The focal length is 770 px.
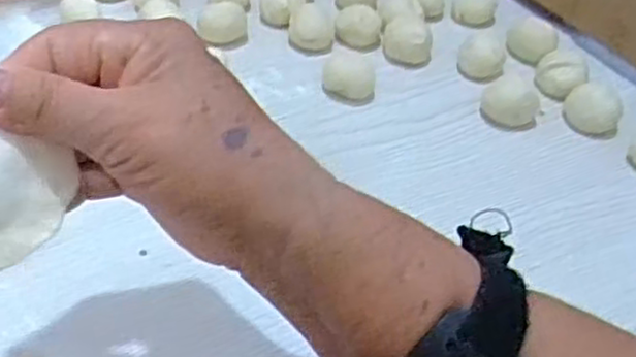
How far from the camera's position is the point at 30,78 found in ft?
0.838

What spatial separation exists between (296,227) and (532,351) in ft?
0.290

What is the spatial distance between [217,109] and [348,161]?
20.2 centimetres

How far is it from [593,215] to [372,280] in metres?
0.232

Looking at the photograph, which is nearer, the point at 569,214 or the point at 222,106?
the point at 222,106

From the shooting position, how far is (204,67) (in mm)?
271

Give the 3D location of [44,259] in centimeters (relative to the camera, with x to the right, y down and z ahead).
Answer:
(-13.6, 4.0, 37.3)

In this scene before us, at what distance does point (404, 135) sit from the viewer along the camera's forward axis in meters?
0.471

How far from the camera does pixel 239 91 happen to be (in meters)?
0.272

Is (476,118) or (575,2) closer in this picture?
(476,118)

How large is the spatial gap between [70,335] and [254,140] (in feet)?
0.498

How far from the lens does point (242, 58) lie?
50.6 centimetres

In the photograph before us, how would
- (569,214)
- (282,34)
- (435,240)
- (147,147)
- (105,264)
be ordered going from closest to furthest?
(147,147) < (435,240) < (105,264) < (569,214) < (282,34)

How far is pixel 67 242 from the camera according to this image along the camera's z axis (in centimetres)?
38.2

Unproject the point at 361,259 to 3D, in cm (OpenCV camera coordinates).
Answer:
(1.4, 2.7, 25.7)

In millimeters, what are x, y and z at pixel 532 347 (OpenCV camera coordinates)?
(71, 56, 263)

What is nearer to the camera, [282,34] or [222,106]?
[222,106]

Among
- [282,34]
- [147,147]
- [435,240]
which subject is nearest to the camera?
[147,147]

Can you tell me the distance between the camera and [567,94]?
0.499 m

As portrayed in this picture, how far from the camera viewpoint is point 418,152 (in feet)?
1.524

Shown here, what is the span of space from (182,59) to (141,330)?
145mm

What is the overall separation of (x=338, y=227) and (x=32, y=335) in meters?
0.170

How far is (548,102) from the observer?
50.7cm
